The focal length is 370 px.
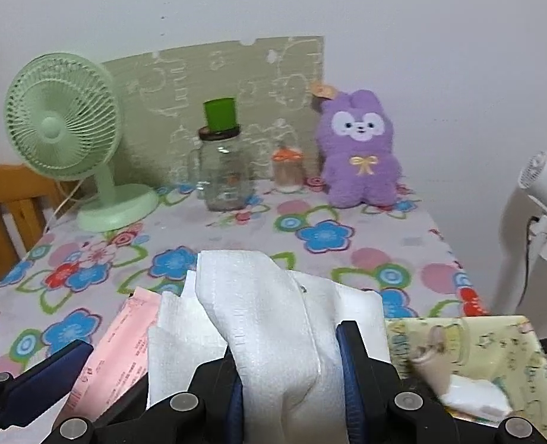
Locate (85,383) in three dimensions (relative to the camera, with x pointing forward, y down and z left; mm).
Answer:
(135, 70, 84)

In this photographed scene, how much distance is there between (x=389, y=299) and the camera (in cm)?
40.1

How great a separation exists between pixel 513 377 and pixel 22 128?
0.69 meters

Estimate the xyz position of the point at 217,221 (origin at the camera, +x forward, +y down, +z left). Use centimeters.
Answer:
(60.4, -0.1, 9.4)

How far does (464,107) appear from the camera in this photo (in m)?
0.66

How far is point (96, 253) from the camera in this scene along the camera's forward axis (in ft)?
1.79

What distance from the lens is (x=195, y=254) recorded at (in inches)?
20.42

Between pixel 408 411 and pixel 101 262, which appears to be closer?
pixel 408 411

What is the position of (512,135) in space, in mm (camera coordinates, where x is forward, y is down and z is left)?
(670, -201, -525)

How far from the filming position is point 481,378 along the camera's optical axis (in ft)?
0.80

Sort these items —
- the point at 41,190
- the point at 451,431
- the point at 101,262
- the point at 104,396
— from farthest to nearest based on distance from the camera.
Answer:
the point at 41,190
the point at 101,262
the point at 104,396
the point at 451,431

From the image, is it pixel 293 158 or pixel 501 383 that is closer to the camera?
pixel 501 383

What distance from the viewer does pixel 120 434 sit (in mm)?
70

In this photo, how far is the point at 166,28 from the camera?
0.61 m

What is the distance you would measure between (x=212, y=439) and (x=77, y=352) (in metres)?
0.10

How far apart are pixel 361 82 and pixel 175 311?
639 millimetres

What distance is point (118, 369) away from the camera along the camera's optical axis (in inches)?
5.51

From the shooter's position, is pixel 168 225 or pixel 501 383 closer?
pixel 501 383

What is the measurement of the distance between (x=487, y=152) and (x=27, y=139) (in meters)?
0.89

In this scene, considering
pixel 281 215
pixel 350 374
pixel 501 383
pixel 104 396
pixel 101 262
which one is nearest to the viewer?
pixel 350 374

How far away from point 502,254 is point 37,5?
1270 millimetres

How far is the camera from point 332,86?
66.1cm

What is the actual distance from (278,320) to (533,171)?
0.70 m
